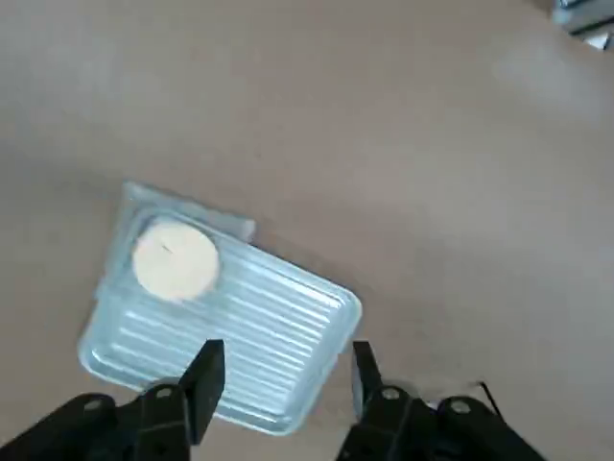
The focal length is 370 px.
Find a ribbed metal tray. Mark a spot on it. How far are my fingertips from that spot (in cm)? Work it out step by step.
Where the fingertips would meet: at (288, 356), depth ≈ 15.6 cm
Ribbed metal tray: at (284, 321), depth ≈ 42.2 cm
Forward = object depth − fingertip depth = 42.2 − 15.6 = 26.6 cm
Right of the fingertips ≈ -1.9 cm
Down from the fingertips ≈ 4.6 cm
Straight-line distance = √(forward² + right² + down²) = √(26.6² + (-1.9)² + 4.6²) = 27.1 cm
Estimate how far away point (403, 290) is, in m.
0.439
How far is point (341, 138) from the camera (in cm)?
38.6
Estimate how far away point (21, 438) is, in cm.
8.8
